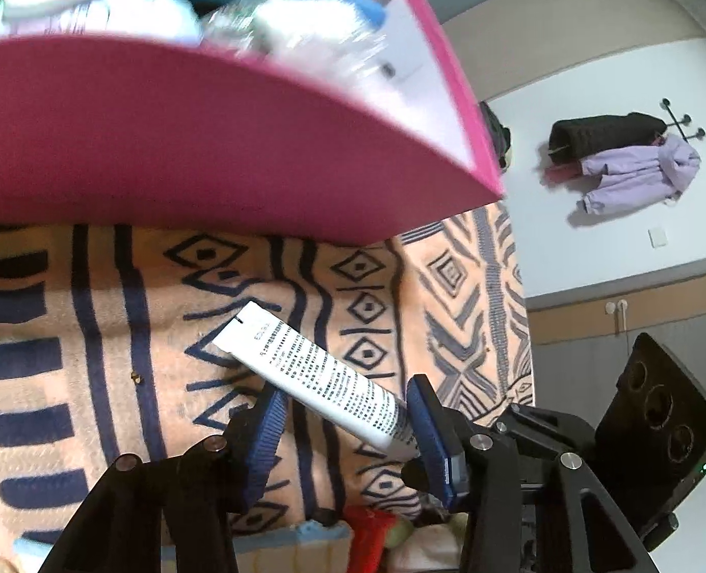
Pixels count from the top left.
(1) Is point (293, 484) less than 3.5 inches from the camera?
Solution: no
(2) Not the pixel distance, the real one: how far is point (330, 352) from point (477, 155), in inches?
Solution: It comes to 5.7 inches.
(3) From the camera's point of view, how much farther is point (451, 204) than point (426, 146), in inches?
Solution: Roughly 2.1 inches.
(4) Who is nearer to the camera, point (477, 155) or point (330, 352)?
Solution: Pretty sure it's point (477, 155).
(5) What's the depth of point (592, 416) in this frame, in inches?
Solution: It's 42.0 inches away.
